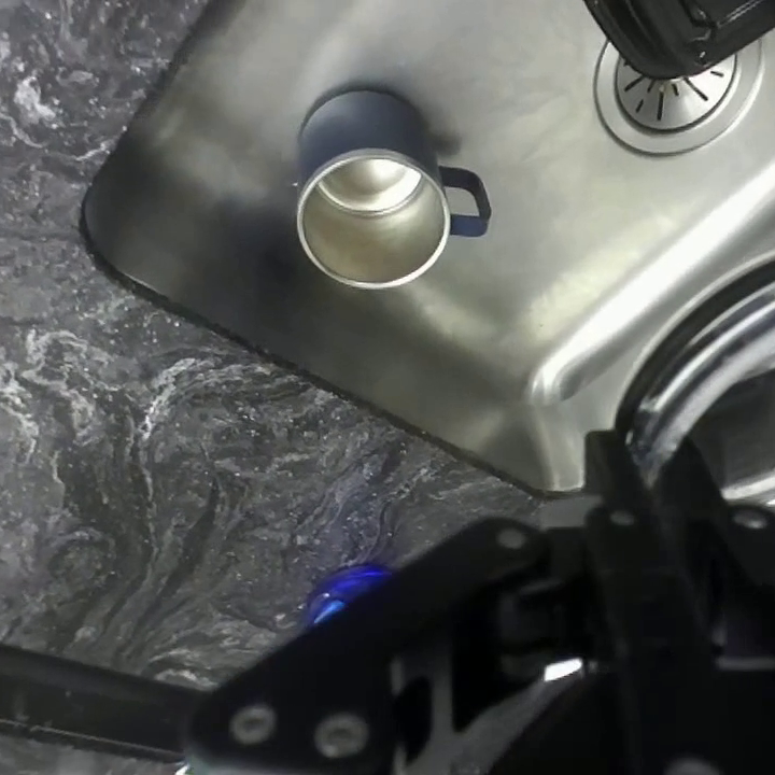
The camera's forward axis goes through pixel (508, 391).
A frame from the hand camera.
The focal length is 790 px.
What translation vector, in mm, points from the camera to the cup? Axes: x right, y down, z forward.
-81, -111, 509
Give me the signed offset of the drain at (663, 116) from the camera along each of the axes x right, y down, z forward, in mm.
113, -194, 557
